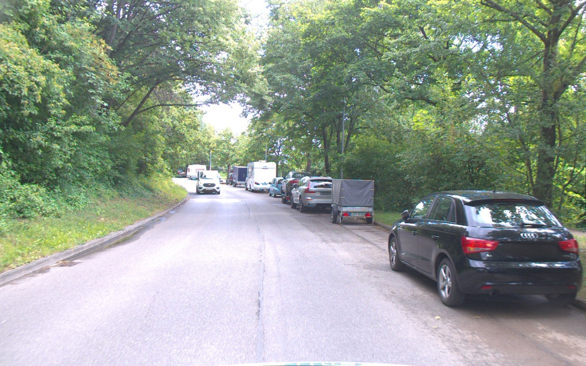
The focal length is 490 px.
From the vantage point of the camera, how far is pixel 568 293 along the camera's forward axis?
621cm

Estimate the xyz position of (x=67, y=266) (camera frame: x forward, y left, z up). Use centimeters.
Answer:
(882, 413, -147)

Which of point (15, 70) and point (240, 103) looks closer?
point (15, 70)

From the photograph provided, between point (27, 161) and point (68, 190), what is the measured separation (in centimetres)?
252

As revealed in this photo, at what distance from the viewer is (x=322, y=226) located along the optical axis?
16.4 meters

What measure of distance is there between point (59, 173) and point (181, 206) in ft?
39.1

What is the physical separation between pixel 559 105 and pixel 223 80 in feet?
54.1

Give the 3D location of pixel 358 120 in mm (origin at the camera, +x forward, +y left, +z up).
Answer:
(29803, -3655, 3449)

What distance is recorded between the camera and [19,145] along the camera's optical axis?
38.9 ft

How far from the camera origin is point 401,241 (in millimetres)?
8398

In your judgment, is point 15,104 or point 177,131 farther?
point 177,131

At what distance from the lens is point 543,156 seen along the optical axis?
10292mm

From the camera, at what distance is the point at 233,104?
28849 mm

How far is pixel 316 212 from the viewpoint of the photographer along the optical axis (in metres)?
23.5

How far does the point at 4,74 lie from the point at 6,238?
10.1 feet

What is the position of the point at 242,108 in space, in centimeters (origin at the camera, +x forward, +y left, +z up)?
(3315, 370, 457)

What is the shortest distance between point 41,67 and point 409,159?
10418mm

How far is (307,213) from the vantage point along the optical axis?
72.1 feet

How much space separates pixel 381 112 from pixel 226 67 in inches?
559

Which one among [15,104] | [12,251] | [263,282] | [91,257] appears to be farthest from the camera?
[15,104]

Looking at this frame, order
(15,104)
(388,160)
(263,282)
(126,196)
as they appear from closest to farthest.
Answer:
(263,282)
(15,104)
(126,196)
(388,160)

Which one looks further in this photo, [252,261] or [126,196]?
[126,196]

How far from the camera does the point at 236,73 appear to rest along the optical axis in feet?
68.9
